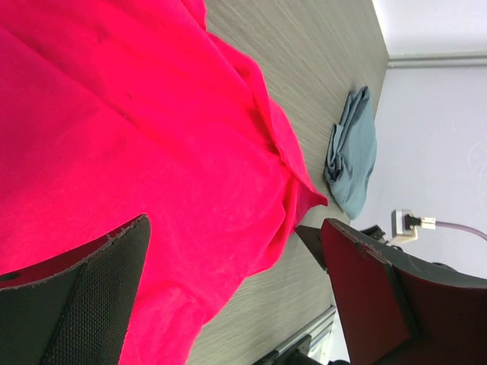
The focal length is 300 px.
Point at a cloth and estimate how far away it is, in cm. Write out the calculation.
Location: (352, 147)
Opposite edges: (341, 208), (365, 87)
Size in the image = √((365 − 341)² + (208 − 87)²) = 123 px
Physical size ≈ 25.2 cm
Distance = focal length × physical size / size in the image = 300 × 25.2 / 123 = 61.5 cm
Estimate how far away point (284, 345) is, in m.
0.571
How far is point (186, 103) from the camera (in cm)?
25.8
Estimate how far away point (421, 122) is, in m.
0.791
